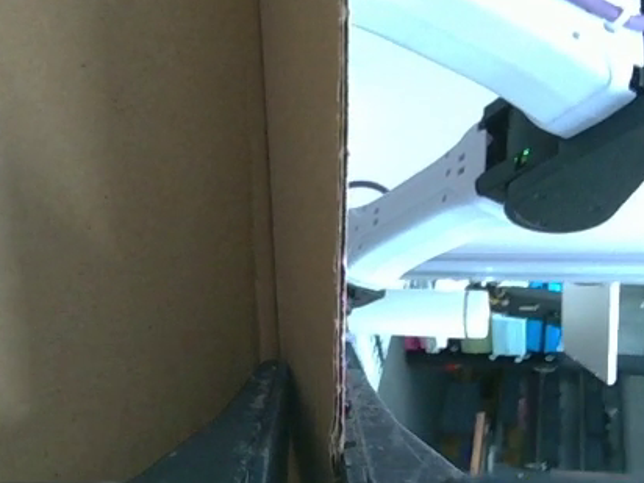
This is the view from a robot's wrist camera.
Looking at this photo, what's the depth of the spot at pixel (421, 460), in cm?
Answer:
8.5cm
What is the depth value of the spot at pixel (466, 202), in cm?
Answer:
45.7cm
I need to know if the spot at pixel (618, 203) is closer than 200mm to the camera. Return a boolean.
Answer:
False
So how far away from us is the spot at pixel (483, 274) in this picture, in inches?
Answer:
37.3in
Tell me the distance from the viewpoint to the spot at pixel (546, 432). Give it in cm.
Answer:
462.3cm
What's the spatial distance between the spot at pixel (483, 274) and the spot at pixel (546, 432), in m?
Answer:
4.115m
